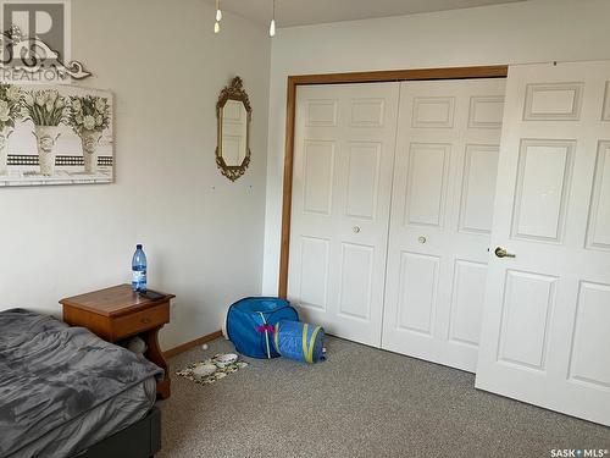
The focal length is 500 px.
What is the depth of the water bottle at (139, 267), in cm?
299.4
